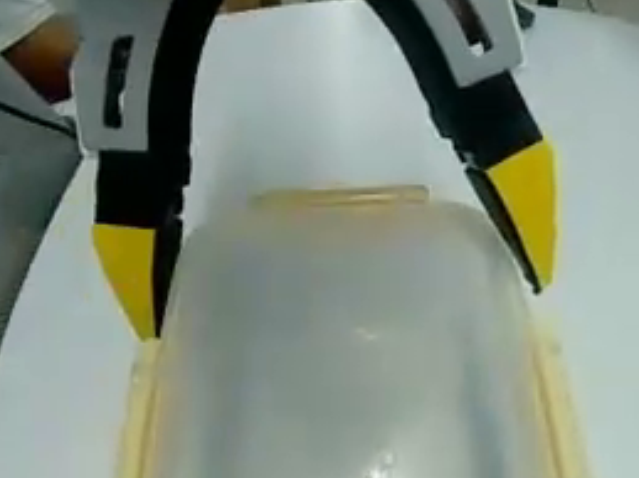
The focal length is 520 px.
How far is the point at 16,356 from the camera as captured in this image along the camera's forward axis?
240mm

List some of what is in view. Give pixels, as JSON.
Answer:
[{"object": "side latch", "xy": [566, 439]}]

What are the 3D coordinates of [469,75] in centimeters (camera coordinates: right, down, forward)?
(3.9, -4.6, 13.3)

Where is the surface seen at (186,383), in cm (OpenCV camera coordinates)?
(-3.8, 4.0, 14.0)

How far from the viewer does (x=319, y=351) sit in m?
0.145

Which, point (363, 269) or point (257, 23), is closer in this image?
point (363, 269)

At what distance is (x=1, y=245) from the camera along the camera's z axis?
0.304 m

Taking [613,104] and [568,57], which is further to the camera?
[568,57]

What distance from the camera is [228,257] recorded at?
171 millimetres

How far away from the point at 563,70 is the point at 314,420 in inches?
16.64

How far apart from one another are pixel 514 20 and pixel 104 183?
12.5 centimetres

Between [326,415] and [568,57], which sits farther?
[568,57]

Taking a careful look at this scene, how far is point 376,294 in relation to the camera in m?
0.157

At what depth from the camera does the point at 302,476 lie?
4.71 inches

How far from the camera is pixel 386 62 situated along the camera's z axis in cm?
43.1

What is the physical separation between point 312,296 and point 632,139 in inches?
12.40

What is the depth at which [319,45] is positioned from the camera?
47.0cm

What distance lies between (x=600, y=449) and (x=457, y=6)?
17.2 cm
